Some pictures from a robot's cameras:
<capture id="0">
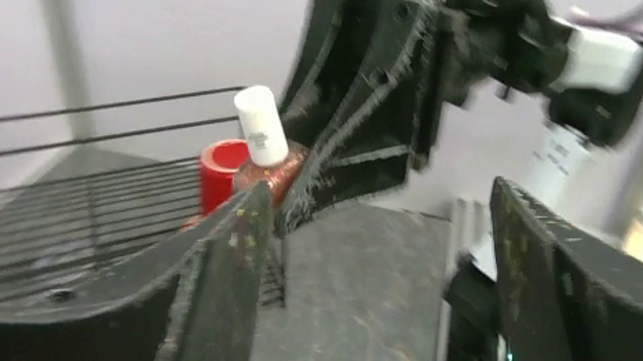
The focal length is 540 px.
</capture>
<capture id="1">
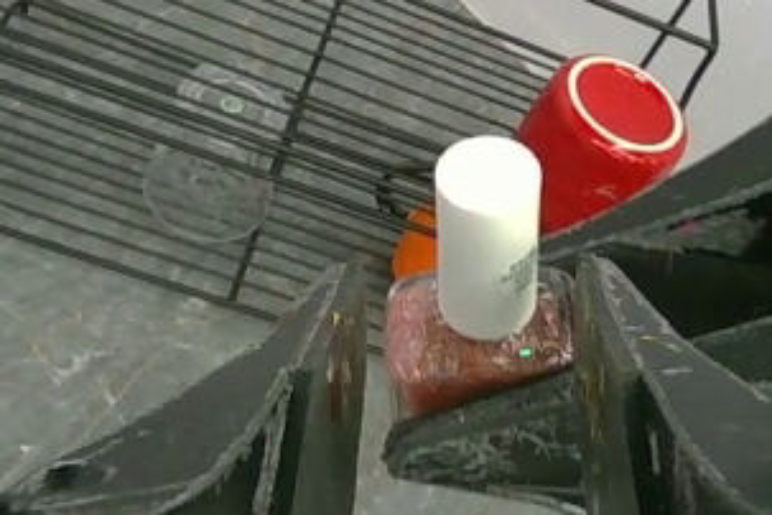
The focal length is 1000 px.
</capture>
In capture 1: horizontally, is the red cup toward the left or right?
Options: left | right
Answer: right
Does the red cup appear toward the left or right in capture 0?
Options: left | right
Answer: left
